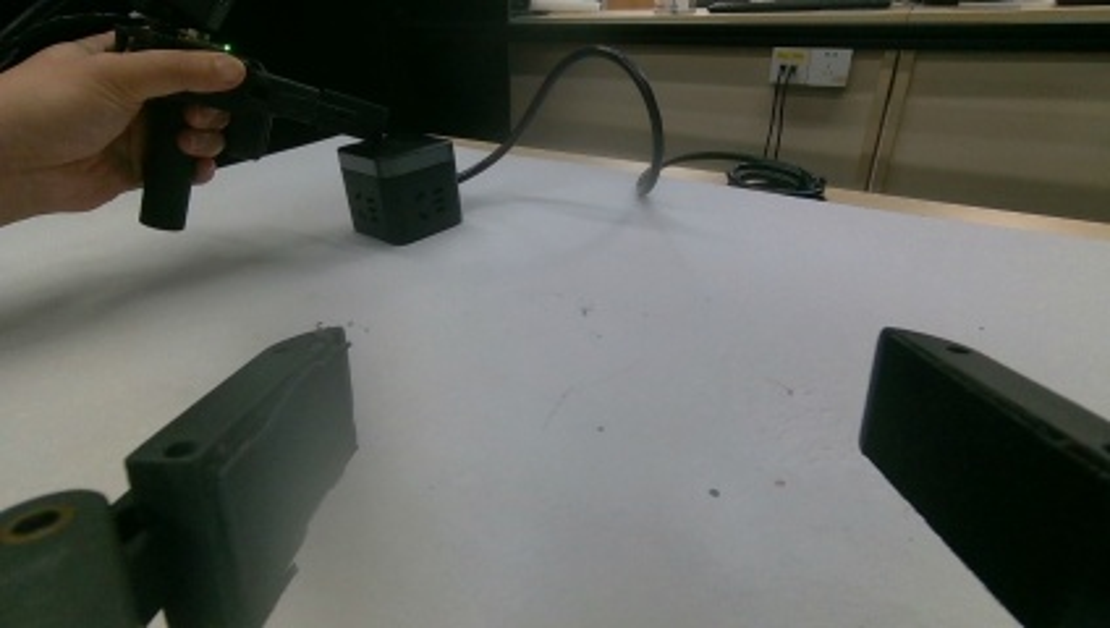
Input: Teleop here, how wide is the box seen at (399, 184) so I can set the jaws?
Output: I'd estimate 7.2 cm.
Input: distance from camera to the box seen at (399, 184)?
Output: Its depth is about 35.1 cm.
